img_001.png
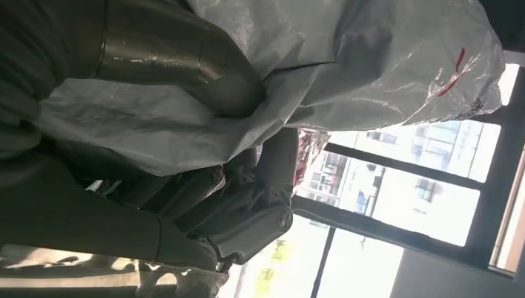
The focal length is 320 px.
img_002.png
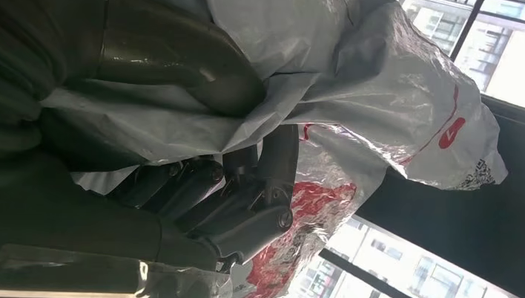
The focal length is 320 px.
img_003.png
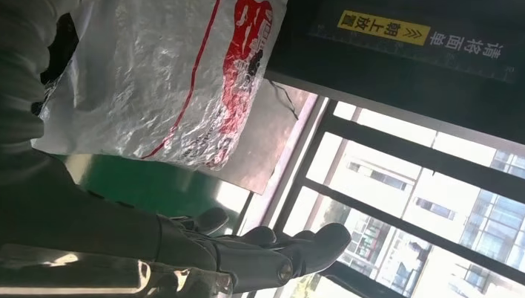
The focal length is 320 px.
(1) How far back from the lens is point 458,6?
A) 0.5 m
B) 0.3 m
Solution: B) 0.3 m
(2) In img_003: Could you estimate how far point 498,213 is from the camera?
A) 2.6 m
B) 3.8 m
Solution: A) 2.6 m
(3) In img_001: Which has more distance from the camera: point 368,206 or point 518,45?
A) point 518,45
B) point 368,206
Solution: B) point 368,206
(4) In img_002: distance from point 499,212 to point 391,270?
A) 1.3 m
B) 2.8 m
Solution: B) 2.8 m
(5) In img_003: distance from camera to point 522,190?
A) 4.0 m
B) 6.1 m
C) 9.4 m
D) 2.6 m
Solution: D) 2.6 m
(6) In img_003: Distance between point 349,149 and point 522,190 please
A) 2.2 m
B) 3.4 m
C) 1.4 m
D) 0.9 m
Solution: C) 1.4 m
